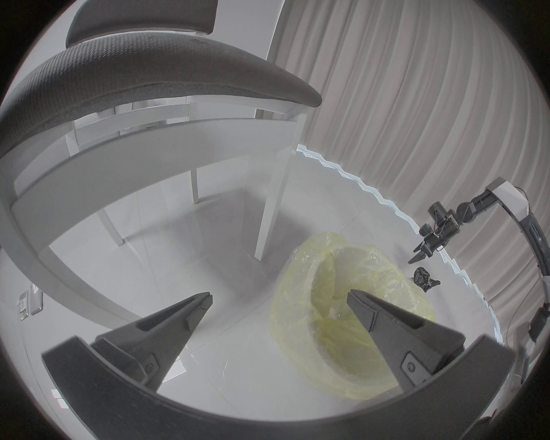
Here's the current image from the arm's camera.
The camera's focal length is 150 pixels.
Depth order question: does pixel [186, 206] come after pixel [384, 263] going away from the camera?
yes
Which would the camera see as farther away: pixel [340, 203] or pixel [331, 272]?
My answer is pixel [340, 203].
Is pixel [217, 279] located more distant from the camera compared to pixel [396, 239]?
no
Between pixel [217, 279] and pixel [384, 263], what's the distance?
They're about 41.6 cm apart.
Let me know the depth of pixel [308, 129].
It's about 138.2 cm away.
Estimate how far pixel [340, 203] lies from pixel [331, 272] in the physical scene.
Roughly 72.4 cm.
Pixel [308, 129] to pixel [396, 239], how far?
About 130.2 cm apart.
